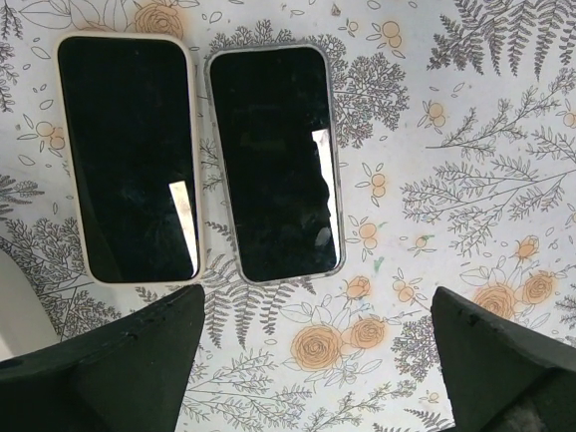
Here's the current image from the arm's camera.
What's the end-to-end length of the phone at (x=127, y=89)?
Answer:
Approximately 0.147 m
Find the true width of the phone at (x=127, y=89).
Answer:
Approximately 0.073 m
The phone at (x=127, y=89) — depth?
Answer:
Approximately 0.222 m
